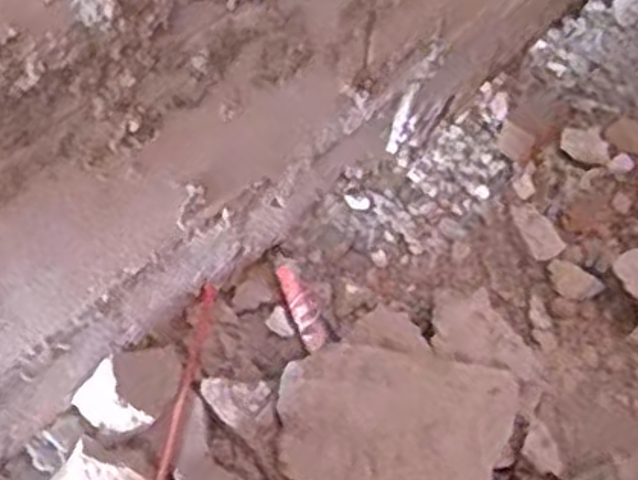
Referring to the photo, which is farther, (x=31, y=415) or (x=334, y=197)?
(x=334, y=197)

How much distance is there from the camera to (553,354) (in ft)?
2.781

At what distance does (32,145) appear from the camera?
49.6 centimetres

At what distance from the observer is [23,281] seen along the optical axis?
1.890 ft

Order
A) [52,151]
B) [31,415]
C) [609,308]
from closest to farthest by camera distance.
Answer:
[52,151], [31,415], [609,308]

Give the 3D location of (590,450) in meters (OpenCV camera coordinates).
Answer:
(0.245, 0.190, 0.809)

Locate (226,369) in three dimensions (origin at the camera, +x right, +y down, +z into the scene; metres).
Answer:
(-0.083, 0.116, 0.802)

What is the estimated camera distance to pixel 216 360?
2.633ft

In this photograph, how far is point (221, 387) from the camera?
769 millimetres

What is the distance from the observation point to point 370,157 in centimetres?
90.7

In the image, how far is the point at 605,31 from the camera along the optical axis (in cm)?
104.9

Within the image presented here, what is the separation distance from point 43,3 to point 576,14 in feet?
2.528

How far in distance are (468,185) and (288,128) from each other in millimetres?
293

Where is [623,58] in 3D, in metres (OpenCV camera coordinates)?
(0.346, -0.205, 1.036)

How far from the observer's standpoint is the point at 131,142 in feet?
1.837

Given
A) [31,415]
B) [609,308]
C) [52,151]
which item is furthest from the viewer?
[609,308]

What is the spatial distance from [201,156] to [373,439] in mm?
275

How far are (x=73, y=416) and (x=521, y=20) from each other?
59.2 centimetres

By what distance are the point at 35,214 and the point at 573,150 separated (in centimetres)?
62.6

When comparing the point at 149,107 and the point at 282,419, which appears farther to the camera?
the point at 282,419

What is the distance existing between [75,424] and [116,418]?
61 millimetres

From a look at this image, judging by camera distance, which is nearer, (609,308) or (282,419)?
(282,419)

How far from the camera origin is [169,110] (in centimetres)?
56.6
